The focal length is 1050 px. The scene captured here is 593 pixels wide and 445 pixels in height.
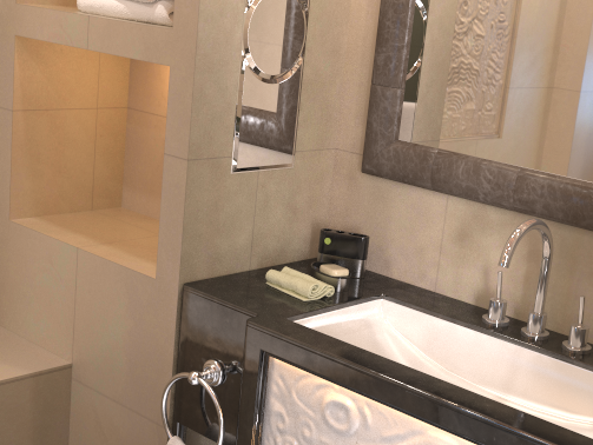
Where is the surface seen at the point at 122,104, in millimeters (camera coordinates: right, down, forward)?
(-496, -336, 2986)

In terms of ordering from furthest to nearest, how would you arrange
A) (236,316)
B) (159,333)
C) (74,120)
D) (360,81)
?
1. (74,120)
2. (360,81)
3. (159,333)
4. (236,316)

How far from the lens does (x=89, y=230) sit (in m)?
2.78

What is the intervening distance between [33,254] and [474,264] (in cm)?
115

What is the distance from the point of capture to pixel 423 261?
2.50 meters

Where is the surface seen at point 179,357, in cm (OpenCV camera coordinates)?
(-27, 31, 238)

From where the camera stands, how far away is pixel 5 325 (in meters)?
2.87

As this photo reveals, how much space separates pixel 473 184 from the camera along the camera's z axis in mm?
2336

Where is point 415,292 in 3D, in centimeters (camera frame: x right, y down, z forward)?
(28, 17, 246)

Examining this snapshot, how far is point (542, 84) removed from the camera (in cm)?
222

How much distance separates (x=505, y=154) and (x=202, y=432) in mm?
919

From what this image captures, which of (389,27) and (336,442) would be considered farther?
(389,27)

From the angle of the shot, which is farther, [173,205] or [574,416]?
[173,205]

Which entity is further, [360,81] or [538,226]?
[360,81]

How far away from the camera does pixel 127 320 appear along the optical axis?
249cm

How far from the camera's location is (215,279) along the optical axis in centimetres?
241

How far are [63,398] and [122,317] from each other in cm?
33

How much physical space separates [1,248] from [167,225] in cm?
70

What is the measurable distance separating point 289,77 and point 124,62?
69cm

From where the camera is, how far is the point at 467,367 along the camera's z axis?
2.26 meters

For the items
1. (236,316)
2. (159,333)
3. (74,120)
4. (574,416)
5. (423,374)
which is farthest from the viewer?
(74,120)

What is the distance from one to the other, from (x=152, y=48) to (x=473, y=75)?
0.72 metres

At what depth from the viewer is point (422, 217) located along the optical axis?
8.17 feet
